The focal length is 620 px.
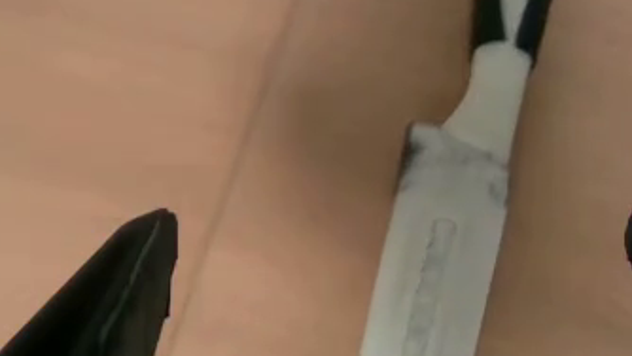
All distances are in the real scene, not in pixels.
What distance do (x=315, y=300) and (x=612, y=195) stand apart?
0.126 meters

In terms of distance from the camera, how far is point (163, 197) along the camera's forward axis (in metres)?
0.252

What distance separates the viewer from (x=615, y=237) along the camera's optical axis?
235 mm

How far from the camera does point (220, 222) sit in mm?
247

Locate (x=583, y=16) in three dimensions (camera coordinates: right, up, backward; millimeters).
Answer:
(116, 70, -268)

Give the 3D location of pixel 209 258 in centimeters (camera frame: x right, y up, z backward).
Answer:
(-4.1, -3.2, -24.2)

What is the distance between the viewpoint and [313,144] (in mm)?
256

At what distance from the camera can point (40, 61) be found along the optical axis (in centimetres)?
27.5

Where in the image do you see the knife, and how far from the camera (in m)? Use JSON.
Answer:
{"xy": [449, 260], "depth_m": 0.221}

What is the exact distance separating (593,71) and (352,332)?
0.491 ft

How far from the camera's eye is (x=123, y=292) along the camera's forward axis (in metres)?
0.102

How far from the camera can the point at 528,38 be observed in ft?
0.805

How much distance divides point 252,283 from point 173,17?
12.2 cm

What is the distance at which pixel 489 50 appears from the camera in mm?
246

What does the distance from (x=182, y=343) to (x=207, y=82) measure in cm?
10.8
